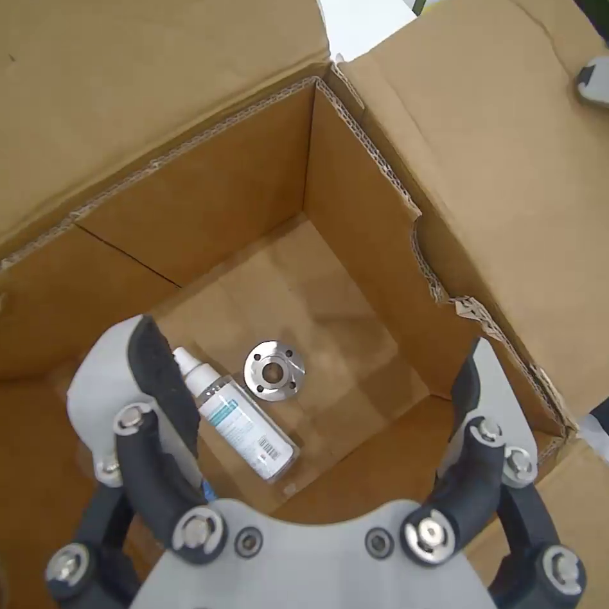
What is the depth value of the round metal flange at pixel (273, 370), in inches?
11.3 in
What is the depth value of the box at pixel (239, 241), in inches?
11.0 in
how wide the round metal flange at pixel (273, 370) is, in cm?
5.6 cm
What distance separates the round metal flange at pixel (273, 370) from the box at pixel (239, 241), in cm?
12.2 cm
